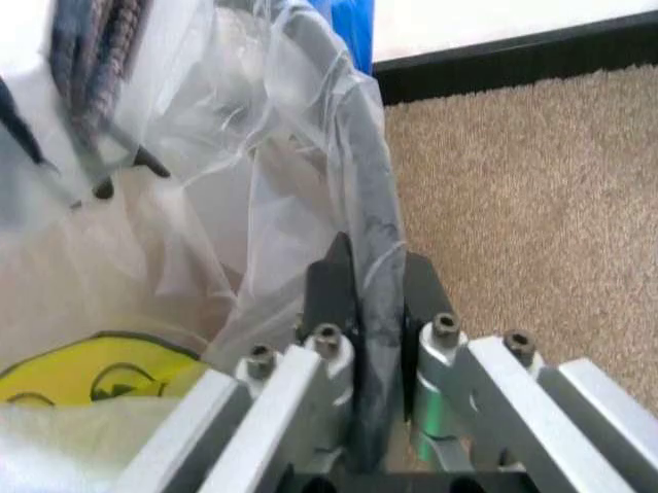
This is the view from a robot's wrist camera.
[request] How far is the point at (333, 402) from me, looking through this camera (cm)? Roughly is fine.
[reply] 9
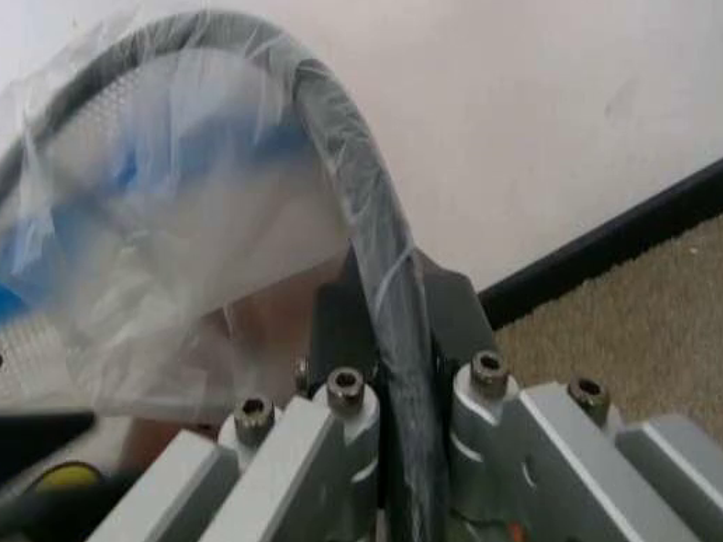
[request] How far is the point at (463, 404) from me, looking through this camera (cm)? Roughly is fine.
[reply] 9
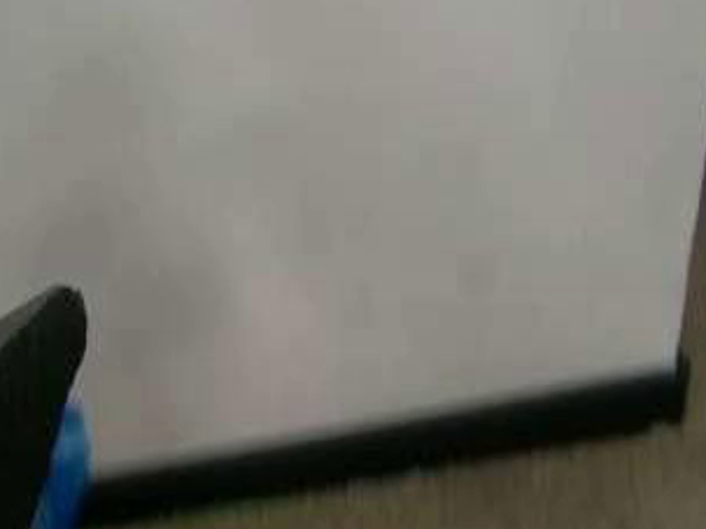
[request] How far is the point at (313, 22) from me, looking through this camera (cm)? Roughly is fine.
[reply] 50
